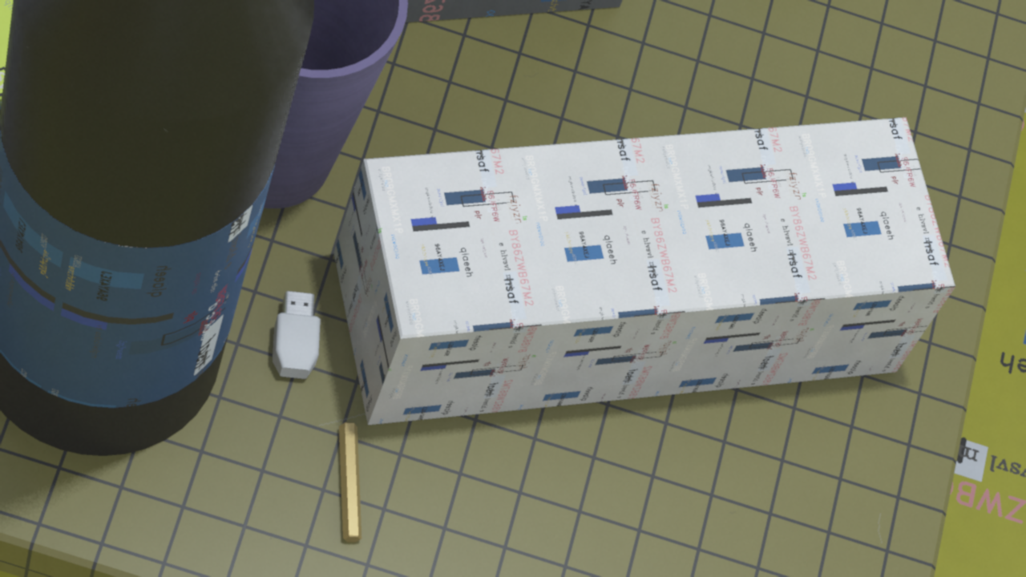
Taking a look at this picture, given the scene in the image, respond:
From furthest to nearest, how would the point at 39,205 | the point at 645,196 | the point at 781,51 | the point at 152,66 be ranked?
the point at 781,51 > the point at 645,196 > the point at 39,205 > the point at 152,66

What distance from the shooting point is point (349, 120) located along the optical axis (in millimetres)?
1123

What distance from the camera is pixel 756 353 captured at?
1152 mm

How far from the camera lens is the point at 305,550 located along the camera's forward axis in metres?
1.112

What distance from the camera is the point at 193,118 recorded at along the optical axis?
0.914 meters

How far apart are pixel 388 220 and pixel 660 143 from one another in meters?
0.107

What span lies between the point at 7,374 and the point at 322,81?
148mm

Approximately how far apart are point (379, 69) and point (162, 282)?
0.448ft

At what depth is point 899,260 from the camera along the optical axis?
1.133 metres

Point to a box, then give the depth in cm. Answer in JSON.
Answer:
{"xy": [637, 268], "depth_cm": 111.0}

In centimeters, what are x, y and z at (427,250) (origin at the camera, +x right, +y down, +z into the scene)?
(-3.0, -1.3, 109.6)

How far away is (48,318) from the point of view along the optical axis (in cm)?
103.3

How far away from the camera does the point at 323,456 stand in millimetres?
1131

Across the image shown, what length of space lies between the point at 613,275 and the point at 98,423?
0.185 meters

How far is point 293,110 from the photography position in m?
1.097

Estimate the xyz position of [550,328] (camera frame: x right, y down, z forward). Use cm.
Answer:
(1.3, 1.4, 109.6)

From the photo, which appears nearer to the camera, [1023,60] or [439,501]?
[439,501]

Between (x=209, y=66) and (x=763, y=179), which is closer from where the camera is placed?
(x=209, y=66)
